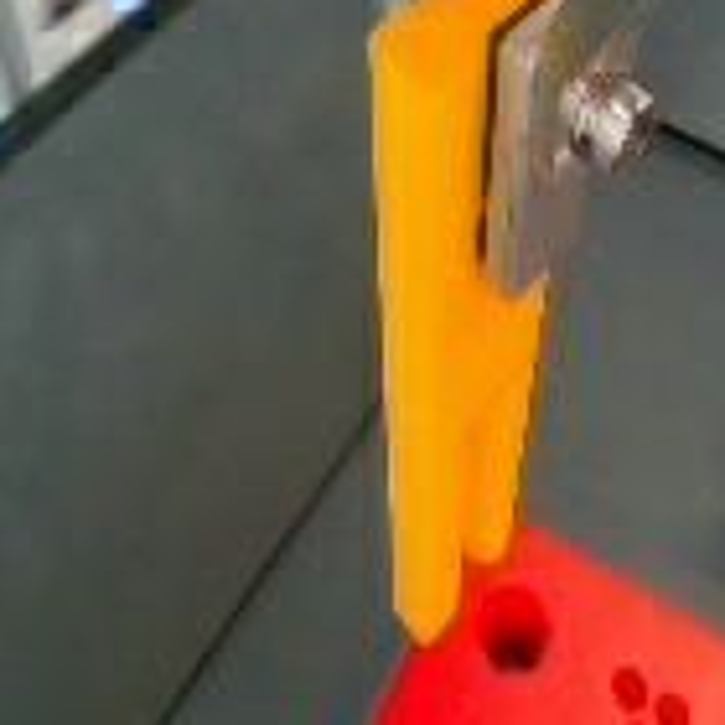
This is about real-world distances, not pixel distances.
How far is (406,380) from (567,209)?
0.043m

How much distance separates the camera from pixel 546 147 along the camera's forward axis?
118 millimetres

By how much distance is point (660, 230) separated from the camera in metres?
0.570

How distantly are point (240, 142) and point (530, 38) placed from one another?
380 mm

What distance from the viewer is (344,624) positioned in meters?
0.447

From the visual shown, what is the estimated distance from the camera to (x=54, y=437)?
1.344 feet

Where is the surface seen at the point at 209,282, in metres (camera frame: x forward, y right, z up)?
(0.459, -0.084, 0.033)

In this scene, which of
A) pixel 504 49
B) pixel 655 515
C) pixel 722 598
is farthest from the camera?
pixel 655 515

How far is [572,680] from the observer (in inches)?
14.35

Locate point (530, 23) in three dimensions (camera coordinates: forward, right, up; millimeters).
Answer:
(115, 24, 37)

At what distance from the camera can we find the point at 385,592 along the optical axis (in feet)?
1.487

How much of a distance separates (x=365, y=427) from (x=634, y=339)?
182 mm

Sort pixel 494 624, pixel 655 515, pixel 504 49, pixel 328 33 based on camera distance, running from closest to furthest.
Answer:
pixel 504 49, pixel 494 624, pixel 655 515, pixel 328 33

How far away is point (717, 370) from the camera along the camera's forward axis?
0.504m

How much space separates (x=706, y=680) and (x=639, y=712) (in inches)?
1.34

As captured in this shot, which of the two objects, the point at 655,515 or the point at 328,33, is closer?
the point at 655,515

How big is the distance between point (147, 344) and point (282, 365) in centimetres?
7.8

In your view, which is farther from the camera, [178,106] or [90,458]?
[178,106]

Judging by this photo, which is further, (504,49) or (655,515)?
(655,515)

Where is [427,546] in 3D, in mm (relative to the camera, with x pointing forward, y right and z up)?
(203, 16, -35)

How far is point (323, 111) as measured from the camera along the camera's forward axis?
1.663 ft

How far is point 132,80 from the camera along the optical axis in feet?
1.468

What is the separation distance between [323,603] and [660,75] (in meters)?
0.404
